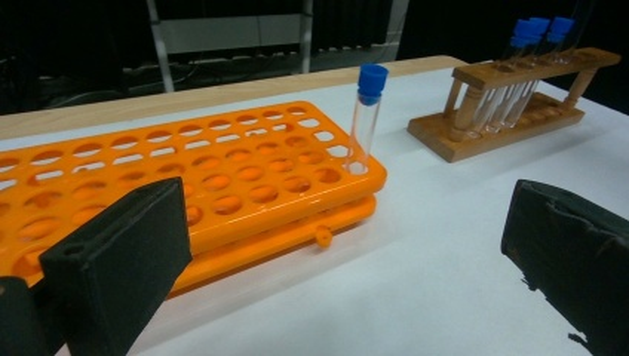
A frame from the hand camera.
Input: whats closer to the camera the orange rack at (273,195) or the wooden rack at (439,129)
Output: the orange rack
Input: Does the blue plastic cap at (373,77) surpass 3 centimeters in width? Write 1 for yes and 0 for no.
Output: 0
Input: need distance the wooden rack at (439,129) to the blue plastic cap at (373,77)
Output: 19.3 centimeters
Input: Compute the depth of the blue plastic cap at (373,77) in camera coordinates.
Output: 17.7 centimeters
